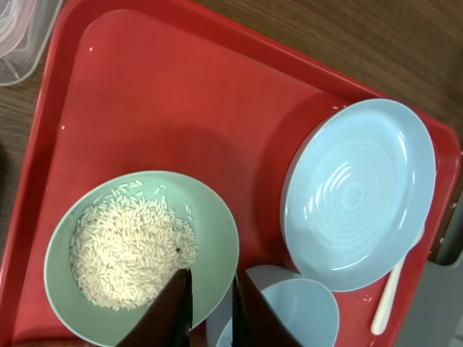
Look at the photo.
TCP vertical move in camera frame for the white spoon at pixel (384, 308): Down.
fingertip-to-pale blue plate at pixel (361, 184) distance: 26.0 cm.
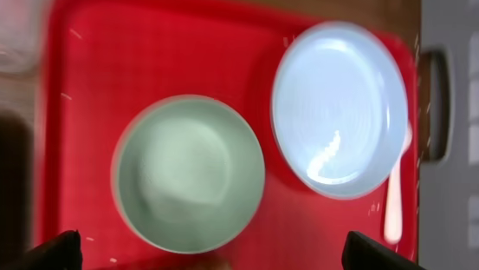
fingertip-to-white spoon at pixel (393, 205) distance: 33.4 cm.
